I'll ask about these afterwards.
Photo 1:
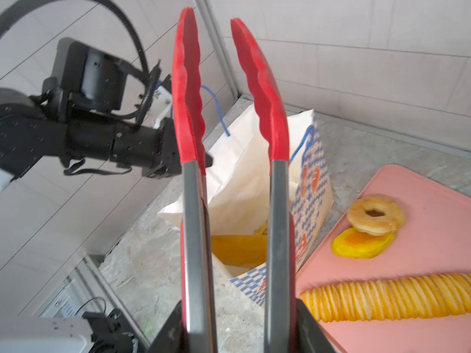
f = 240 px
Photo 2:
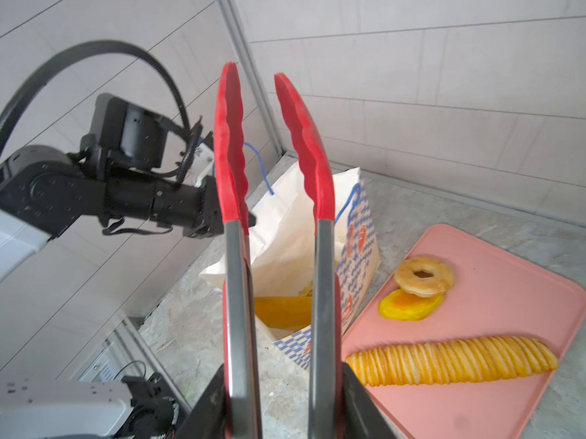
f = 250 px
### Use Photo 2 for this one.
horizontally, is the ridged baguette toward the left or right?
right

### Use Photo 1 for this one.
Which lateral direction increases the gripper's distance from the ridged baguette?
left

